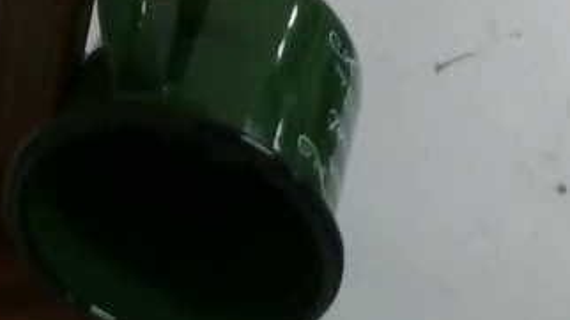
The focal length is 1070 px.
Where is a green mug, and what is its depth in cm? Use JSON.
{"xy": [174, 202], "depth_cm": 34.9}
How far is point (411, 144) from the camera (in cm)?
43.5
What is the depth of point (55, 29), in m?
0.287
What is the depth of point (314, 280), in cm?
28.6
